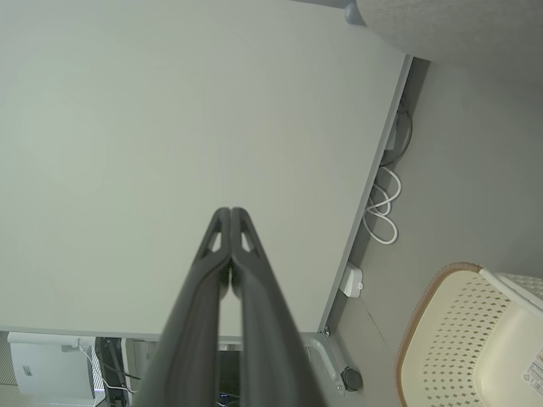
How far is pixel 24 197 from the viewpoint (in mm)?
588

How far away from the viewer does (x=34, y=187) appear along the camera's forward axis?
0.584 meters

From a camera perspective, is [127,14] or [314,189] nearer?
[127,14]

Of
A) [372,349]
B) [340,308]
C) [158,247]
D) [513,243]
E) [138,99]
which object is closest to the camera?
[513,243]

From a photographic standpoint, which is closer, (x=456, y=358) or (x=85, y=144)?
(x=456, y=358)

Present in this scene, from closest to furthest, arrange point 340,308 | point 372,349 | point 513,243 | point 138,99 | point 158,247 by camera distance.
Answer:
1. point 513,243
2. point 138,99
3. point 158,247
4. point 372,349
5. point 340,308

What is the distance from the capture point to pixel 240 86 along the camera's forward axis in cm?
59.2

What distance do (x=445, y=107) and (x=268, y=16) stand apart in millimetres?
421

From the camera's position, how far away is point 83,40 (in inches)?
19.25

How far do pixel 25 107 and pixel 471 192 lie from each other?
0.921 meters

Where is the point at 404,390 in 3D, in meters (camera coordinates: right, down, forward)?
(0.221, 0.313, 0.482)

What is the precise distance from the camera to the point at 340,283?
94.1 cm

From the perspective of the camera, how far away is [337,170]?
727 millimetres

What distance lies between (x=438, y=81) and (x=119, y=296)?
99.4 cm

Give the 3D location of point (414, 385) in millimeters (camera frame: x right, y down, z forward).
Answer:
(241, 308, 490)

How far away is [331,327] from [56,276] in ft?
3.067

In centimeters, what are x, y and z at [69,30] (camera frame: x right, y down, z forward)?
(-39.1, -34.1, 47.6)

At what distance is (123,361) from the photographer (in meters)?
0.999

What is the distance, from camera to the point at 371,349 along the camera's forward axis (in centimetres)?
82.3

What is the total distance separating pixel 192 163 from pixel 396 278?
1.935ft

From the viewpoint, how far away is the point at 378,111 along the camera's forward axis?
0.682 meters

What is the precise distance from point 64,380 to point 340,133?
1.411 m

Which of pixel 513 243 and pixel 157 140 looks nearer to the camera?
pixel 513 243
